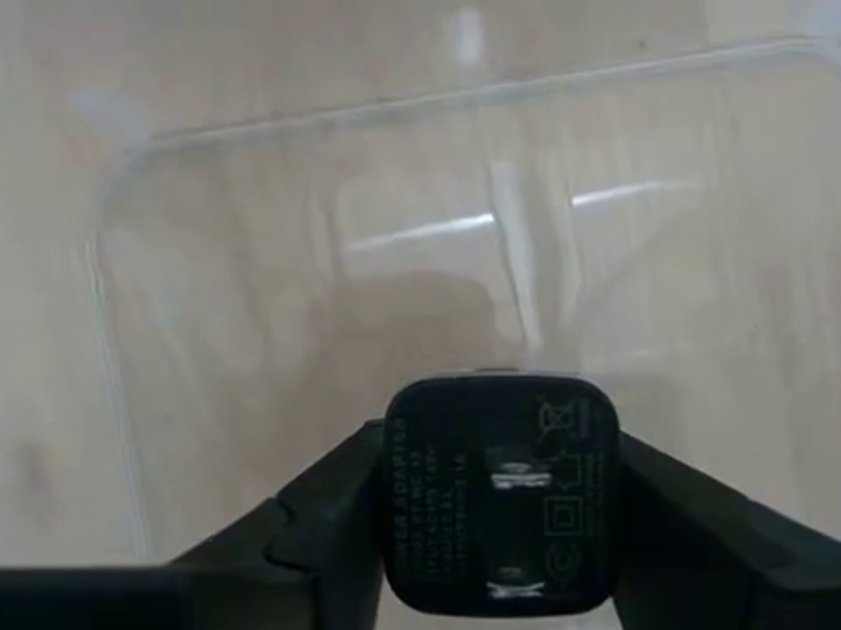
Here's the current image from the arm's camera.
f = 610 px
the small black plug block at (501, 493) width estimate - 31 millimetres
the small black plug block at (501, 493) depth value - 79 millimetres
